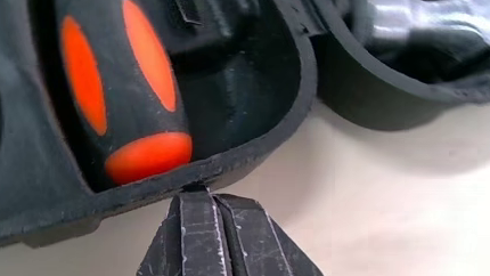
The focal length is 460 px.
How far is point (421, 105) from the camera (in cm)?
13.4
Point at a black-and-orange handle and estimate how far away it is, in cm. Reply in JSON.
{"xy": [123, 87], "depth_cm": 11.2}
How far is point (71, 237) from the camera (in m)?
0.12
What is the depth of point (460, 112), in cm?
15.3
